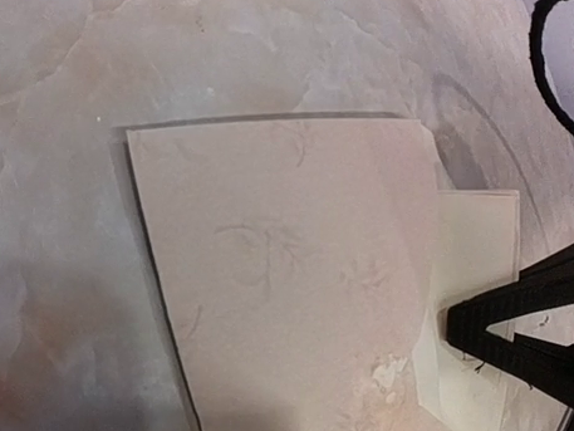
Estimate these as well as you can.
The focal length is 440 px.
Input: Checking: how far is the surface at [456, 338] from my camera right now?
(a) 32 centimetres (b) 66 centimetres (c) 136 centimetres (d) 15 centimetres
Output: d
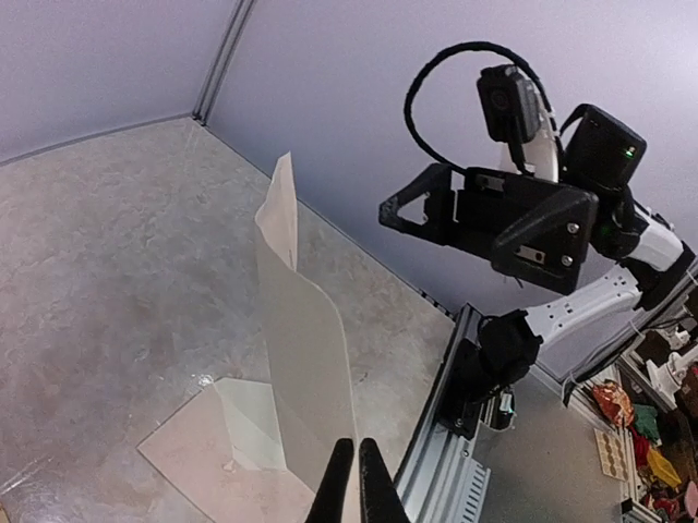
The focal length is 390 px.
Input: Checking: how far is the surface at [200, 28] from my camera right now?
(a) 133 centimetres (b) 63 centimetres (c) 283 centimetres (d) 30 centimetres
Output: b
